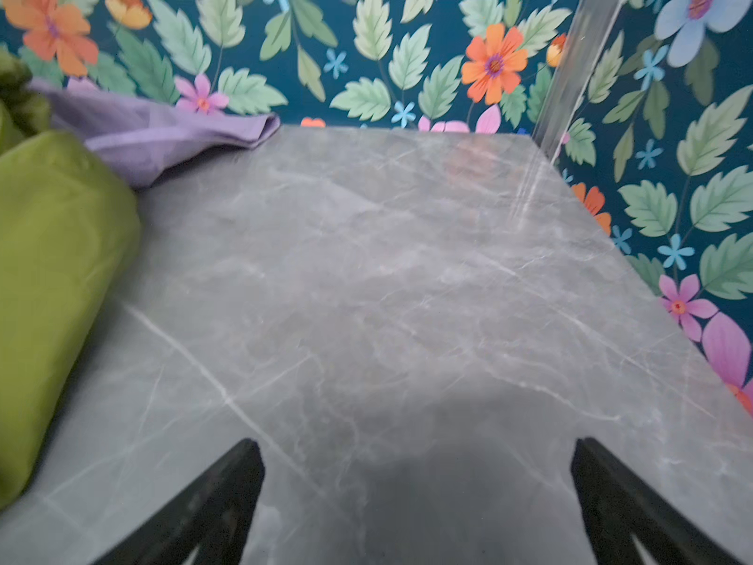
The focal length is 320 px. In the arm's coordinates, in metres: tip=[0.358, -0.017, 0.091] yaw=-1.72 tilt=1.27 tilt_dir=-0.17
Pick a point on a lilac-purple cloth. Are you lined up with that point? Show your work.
Lilac-purple cloth: at (145, 136)
Spot straight below the gripper: (398, 515)
Error right in the picture ≈ -0.220 m
Error up in the picture ≈ 0.233 m
Picture right, in the arm's axes = (cos(yaw), sin(yaw)) = (cos(-1.72), sin(-1.72)) = (-0.149, -0.989)
Picture up, in the arm's axes = (-sin(yaw), cos(yaw)) = (0.989, -0.149)
Move = error right · picture right + error up · picture up = -0.220 · (-0.149, -0.989) + 0.233 · (0.989, -0.149) = (0.263, 0.183) m
New position = tip + move = (0.358, -0.017) + (0.263, 0.183) = (0.621, 0.166) m
Distance to move = √(0.263² + 0.183²) = 0.320 m
Lined up (within 0.02 m)? 0.320 ≥ 0.02, so no
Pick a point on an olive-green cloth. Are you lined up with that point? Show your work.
Olive-green cloth: at (42, 226)
Spot straight below the gripper: (398, 515)
Error right in the picture ≈ -0.205 m
Error up in the picture ≈ 0.113 m
Picture right, in the arm's axes = (cos(yaw), sin(yaw)) = (cos(-1.72), sin(-1.72)) = (-0.149, -0.989)
Picture up, in the arm's axes = (-sin(yaw), cos(yaw)) = (0.989, -0.149)
Move = error right · picture right + error up · picture up = -0.205 · (-0.149, -0.989) + 0.113 · (0.989, -0.149) = (0.142, 0.186) m
New position = tip + move = (0.358, -0.017) + (0.142, 0.186) = (0.500, 0.169) m
Distance to move = √(0.142² + 0.186²) = 0.234 m
Lined up (within 0.02 m)? 0.234 ≥ 0.02, so no
